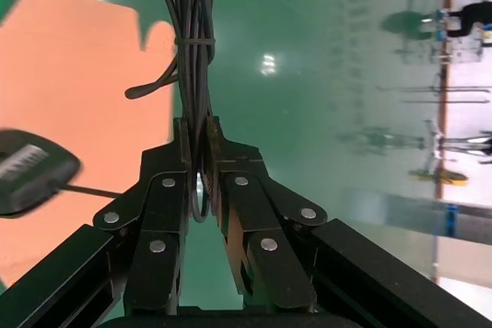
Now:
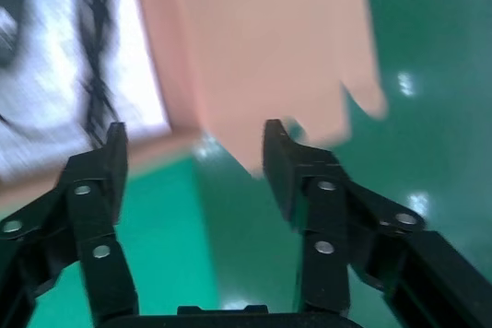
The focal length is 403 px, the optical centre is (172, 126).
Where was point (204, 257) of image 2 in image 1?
out of view
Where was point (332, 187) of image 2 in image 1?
on the gripper
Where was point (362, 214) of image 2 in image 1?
on the gripper
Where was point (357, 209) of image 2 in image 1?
on the gripper
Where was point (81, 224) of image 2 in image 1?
on the gripper
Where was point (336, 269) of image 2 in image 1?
on the gripper
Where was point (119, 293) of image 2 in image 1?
on the gripper
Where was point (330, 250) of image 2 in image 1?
on the gripper
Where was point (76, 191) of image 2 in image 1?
on the gripper
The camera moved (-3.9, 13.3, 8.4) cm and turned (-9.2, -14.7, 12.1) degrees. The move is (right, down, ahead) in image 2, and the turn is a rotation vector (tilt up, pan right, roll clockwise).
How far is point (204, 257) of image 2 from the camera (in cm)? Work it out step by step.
Same point in image 1: out of view, so can't triangulate
Estimated depth ≈ 42.2 cm
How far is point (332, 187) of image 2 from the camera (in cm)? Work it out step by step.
Same point in image 1: it moves with the camera, so can't triangulate
Estimated depth ≈ 11.7 cm
